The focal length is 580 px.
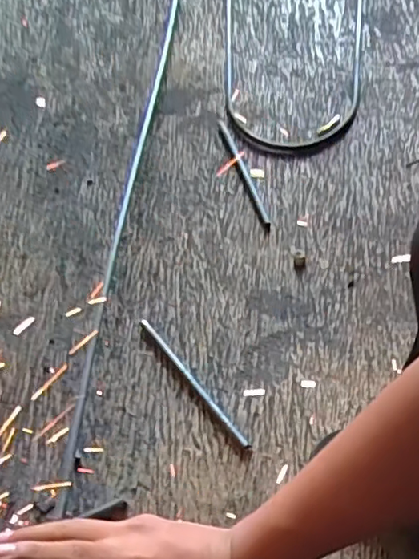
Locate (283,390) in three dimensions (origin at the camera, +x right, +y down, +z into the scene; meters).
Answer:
(0.100, 0.152, 0.769)

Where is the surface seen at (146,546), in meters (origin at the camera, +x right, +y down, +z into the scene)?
(-0.040, 0.164, 0.340)

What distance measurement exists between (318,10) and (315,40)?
0.10m

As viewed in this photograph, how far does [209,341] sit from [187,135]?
0.42 meters

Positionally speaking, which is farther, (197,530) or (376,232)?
(376,232)

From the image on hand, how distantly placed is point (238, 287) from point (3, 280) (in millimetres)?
365

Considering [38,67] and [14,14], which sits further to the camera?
[14,14]

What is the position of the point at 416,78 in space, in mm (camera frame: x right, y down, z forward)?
(376, -344, 1096)

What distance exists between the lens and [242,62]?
3.939 feet

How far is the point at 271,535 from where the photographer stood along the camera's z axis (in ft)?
1.07

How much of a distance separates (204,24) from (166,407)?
0.84 metres

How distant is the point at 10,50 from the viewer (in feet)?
4.38

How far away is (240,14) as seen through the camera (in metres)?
1.31

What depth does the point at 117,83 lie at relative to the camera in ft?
4.00

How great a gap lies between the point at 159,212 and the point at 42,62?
46.4 cm

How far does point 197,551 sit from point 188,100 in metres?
0.94

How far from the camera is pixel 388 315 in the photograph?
814 mm

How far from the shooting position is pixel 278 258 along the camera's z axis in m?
0.91

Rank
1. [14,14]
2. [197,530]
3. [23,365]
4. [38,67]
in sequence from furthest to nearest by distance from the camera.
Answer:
[14,14] > [38,67] > [23,365] > [197,530]

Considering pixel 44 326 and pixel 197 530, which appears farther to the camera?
pixel 44 326

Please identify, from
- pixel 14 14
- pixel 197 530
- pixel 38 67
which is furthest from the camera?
pixel 14 14

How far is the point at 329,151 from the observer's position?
3.334 ft

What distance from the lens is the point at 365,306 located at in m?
0.83
